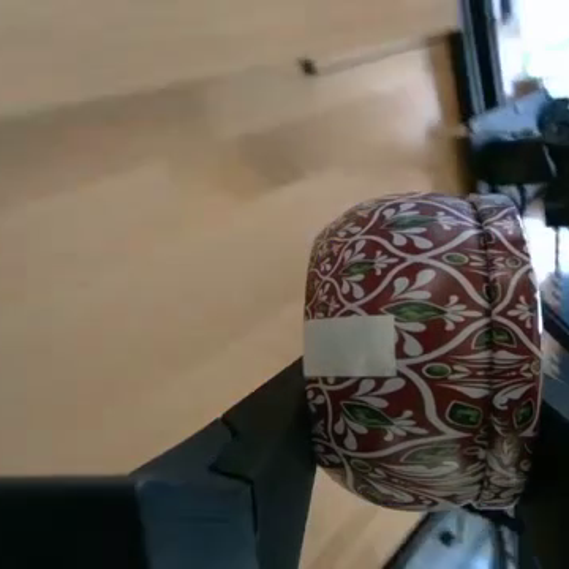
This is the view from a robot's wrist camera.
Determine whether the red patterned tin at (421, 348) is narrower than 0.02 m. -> No.
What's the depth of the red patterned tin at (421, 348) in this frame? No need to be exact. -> Depth: 0.08 m.
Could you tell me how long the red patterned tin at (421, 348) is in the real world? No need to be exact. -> around 0.06 m
